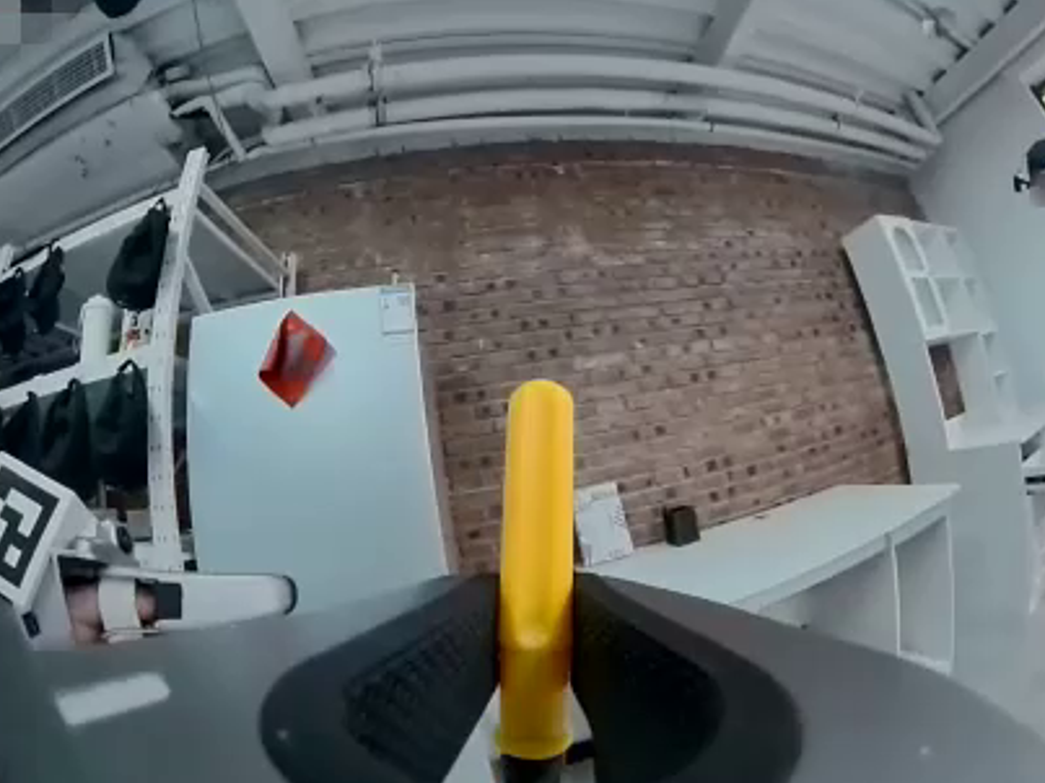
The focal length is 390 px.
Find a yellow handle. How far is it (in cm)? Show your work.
Position in the image: (532, 631)
Edges: (502, 569), (572, 571)
Size in the image = √((572 − 502)² + (571 − 569)²) = 70 px
Physical size ≈ 1.9 cm
Distance = focal length × physical size / size in the image = 390 × 1.9 / 70 = 10.6 cm
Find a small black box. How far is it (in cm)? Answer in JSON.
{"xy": [678, 519], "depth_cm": 126.0}
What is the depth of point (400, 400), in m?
0.752
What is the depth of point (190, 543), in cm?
63.1
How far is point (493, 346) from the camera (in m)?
1.449
